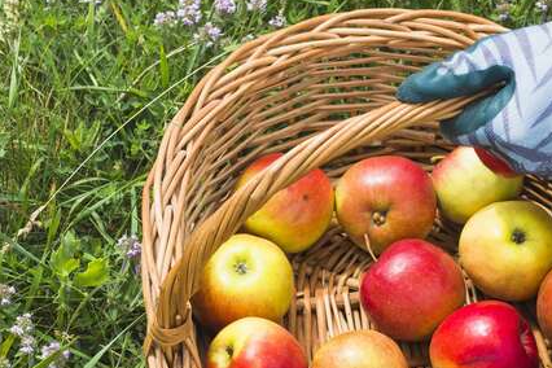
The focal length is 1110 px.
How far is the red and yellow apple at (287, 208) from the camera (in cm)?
239.8
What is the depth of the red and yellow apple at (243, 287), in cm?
227.9
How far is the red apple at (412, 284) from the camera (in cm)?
229.3
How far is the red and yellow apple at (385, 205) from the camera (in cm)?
242.6
